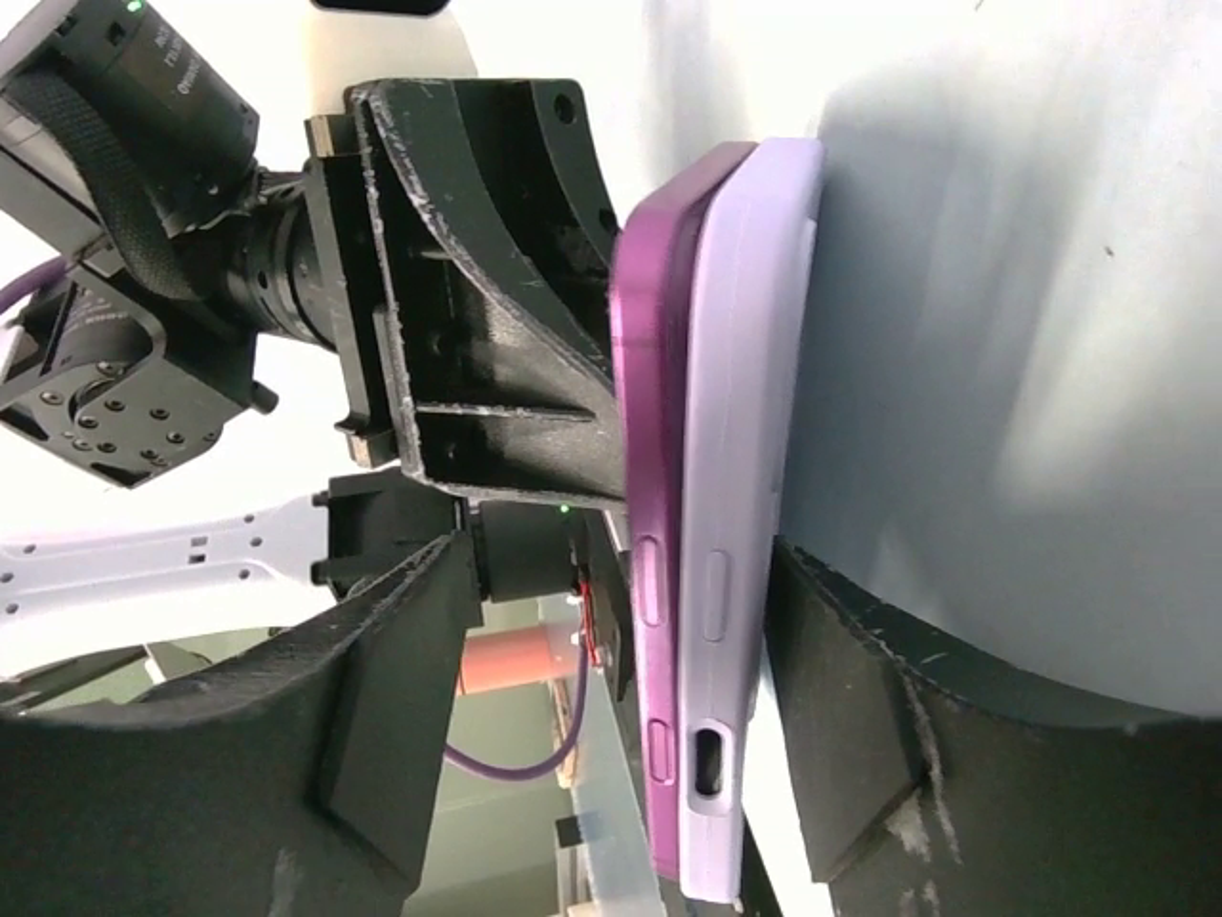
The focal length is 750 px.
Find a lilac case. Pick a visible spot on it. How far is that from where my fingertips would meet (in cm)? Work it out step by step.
Where the fingertips would meet: at (613, 547), depth ≈ 14.9 cm
Lilac case: at (757, 239), depth ≈ 10.0 cm
Ahead = object depth − fingertip depth = 10.0 − 14.9 = -4.9 cm
Right of the fingertips ≈ 2.0 cm
Down from the fingertips ≈ -4.7 cm
Total distance = √(ahead² + right² + down²) = √((-4.9)² + 2.0² + (-4.7)²) = 7.1 cm
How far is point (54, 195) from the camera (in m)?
0.211
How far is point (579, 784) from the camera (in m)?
0.747
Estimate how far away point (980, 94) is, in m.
0.099
